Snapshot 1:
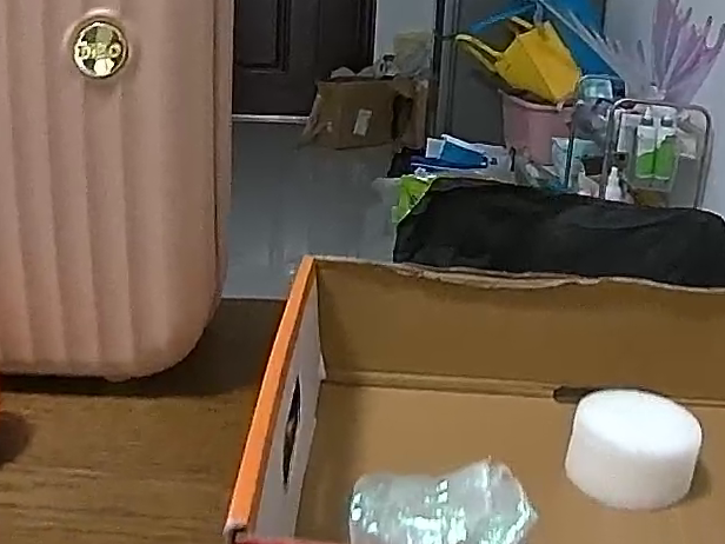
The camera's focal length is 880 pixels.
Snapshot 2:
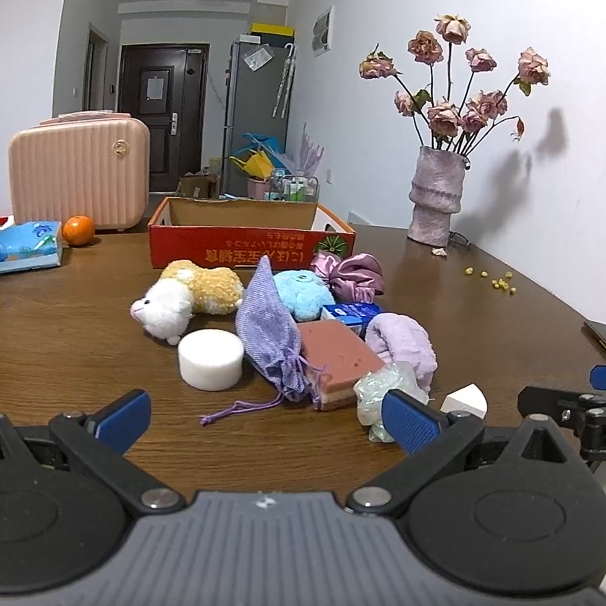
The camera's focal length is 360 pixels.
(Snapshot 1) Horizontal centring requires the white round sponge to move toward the left.
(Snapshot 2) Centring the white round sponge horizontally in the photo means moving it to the right.
